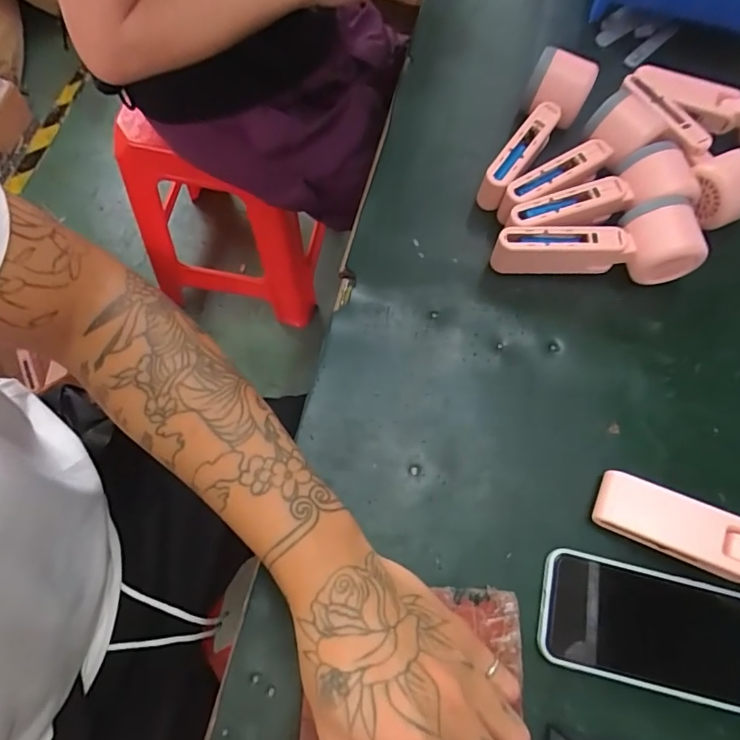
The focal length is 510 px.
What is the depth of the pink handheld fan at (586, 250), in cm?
42.9
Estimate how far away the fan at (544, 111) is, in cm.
45.8
